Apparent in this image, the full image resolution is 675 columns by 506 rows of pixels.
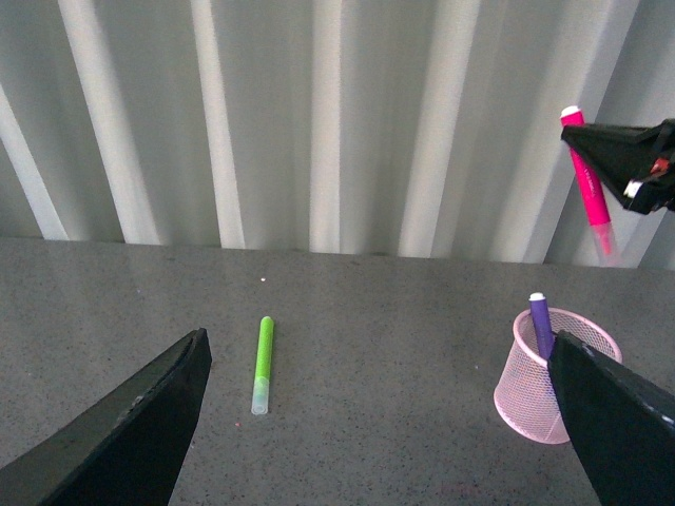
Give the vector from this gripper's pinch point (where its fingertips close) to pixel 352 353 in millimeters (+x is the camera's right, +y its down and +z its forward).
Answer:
(9, 88, 386)

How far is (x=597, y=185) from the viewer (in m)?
0.314

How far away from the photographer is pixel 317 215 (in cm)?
64.7

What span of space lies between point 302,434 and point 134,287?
33.4 centimetres

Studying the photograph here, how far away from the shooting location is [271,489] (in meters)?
0.348

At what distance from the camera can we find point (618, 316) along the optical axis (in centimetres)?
57.4

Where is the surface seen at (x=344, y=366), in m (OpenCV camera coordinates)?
(0.008, 0.120, 0.469)

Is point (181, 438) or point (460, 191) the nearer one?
point (181, 438)

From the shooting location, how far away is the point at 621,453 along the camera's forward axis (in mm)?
78

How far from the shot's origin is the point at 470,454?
1.257 feet

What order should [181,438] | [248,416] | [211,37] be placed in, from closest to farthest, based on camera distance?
[181,438], [248,416], [211,37]

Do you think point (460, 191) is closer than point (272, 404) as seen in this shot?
No

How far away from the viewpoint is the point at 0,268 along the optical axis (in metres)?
0.607

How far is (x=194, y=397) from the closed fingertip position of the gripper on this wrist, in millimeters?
42

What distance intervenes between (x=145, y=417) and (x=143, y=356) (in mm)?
445

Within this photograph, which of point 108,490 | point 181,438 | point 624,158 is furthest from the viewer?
point 624,158

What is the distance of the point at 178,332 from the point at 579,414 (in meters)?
0.485

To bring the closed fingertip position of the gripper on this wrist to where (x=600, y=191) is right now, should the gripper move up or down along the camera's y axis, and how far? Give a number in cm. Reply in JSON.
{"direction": "up", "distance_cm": 7.2}

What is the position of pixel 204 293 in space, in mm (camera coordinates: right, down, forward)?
(-182, 47, 574)

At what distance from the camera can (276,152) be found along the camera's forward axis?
0.624 meters

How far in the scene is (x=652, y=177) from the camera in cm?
27.5

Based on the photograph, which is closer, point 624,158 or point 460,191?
point 624,158

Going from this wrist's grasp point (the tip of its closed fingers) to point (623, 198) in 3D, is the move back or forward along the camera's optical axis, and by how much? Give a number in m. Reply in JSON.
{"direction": "forward", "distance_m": 0.189}

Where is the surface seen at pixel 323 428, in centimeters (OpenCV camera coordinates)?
(-1.3, 16.2, 40.0)

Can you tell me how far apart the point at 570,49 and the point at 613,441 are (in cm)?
58.4

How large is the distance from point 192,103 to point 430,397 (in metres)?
0.494

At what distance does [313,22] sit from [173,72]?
0.204 metres
